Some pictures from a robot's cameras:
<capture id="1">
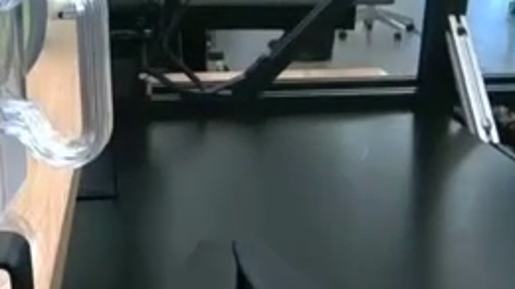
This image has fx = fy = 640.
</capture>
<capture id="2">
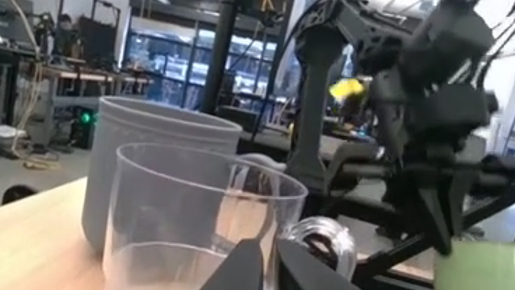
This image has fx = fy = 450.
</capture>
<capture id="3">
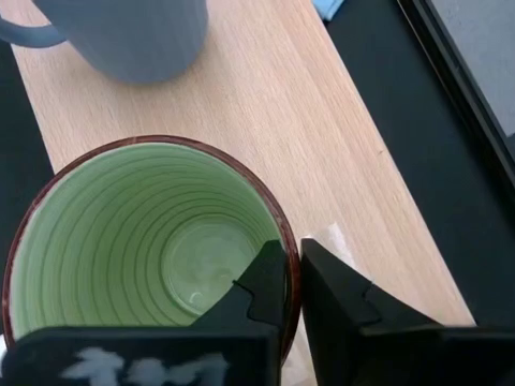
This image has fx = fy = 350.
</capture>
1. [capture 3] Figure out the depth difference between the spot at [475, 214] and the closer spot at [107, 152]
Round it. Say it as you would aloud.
Twenty-five centimetres.
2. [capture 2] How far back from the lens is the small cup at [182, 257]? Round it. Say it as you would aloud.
Fifteen centimetres.
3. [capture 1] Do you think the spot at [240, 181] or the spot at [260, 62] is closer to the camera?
The spot at [240, 181].
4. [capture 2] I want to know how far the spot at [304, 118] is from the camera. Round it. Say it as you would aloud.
Seventy-four centimetres.
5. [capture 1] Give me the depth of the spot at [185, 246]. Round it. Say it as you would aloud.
Forty-six centimetres.
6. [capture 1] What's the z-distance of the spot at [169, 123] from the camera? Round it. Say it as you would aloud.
Sixty-nine centimetres.
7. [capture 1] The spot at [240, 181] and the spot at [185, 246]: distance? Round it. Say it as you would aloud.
Twelve centimetres.
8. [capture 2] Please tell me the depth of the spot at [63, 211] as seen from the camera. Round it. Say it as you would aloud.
Thirty-two centimetres.
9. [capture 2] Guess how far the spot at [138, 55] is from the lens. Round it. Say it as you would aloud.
Five hundred thirty-three centimetres.
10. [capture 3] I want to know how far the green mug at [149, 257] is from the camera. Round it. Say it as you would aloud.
Fifteen centimetres.
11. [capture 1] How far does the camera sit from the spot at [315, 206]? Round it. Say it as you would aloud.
Fifty-two centimetres.
